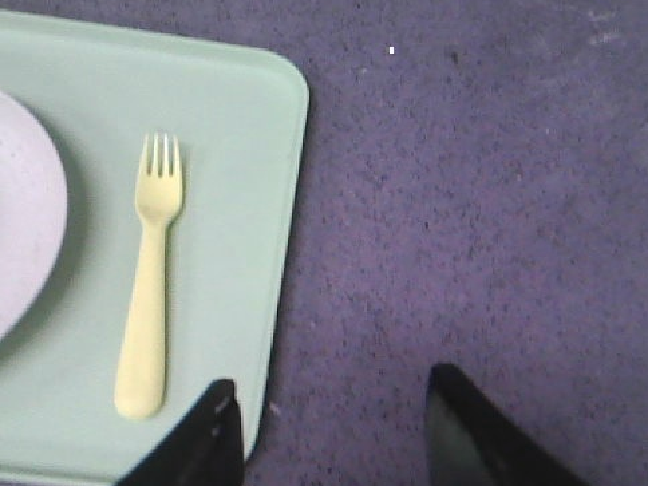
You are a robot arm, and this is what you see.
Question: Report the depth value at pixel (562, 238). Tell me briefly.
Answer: Around 38.5 cm.

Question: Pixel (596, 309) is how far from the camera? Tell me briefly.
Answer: About 36.6 cm.

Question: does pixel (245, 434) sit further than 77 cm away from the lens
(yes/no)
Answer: no

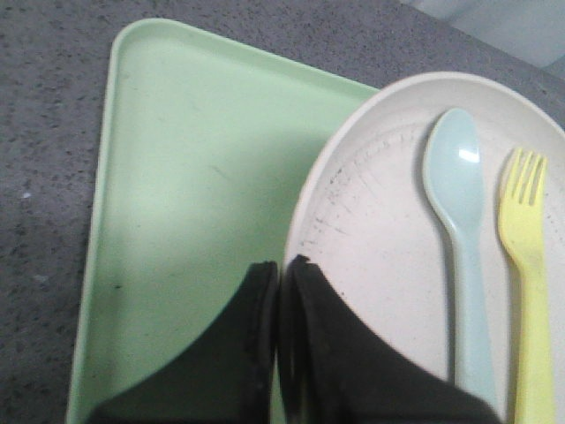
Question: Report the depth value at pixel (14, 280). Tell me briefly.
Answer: Around 16.7 cm.

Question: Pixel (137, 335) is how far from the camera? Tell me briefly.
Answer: About 18.0 cm.

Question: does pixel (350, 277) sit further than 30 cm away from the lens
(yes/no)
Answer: no

